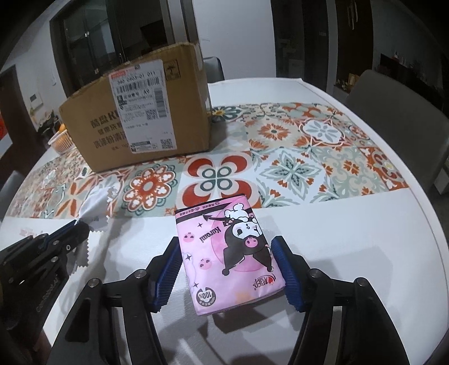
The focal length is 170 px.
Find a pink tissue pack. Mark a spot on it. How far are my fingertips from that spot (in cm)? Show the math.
Where the fingertips would meet: at (228, 241), depth ≈ 12.9 cm
Pink tissue pack: at (231, 267), depth ≈ 8.6 cm
Forward = object depth − fingertip depth = 8.6 − 12.9 = -4.3 cm
Right of the fingertips ≈ 0.1 cm
Down from the fingertips ≈ 0.3 cm
Straight-line distance = √(forward² + right² + down²) = √((-4.3)² + 0.1² + 0.3²) = 4.3 cm
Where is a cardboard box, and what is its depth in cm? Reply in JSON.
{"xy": [95, 114], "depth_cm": 17.1}
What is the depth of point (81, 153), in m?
0.217
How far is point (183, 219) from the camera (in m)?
0.109
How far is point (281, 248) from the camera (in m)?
0.095
